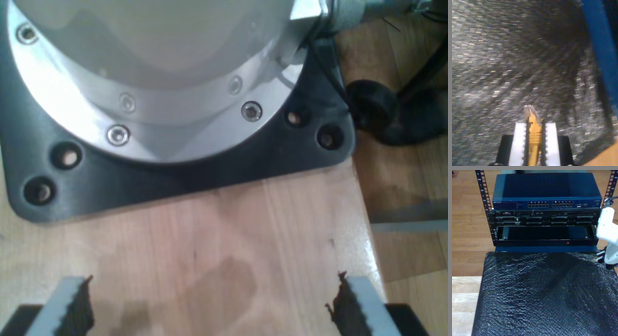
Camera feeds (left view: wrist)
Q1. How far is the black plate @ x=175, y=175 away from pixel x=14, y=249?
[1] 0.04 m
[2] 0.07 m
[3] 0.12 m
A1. 2

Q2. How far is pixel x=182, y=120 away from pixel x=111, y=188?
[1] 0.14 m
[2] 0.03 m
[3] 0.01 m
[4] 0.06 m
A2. 4

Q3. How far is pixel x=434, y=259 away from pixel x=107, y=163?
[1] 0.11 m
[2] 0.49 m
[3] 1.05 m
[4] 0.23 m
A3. 3

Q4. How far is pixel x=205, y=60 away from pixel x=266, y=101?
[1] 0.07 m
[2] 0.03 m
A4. 1

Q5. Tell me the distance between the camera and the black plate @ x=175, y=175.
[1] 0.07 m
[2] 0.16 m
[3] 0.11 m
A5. 2

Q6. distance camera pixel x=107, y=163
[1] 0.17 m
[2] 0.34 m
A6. 1

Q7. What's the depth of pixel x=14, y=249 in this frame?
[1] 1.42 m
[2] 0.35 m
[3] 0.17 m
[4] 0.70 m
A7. 3

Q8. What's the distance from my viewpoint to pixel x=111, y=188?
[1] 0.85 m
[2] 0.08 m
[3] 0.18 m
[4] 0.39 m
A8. 3

